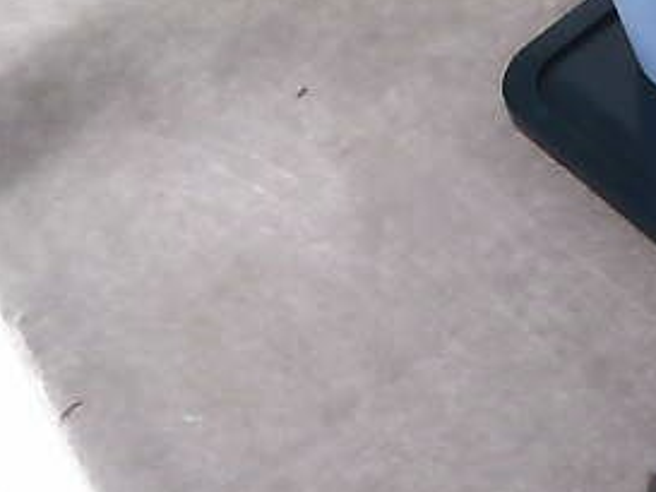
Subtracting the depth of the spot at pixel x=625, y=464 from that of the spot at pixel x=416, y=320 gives 52 mm.
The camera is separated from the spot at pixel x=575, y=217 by 355 mm.
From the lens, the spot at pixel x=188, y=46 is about 481 mm away.
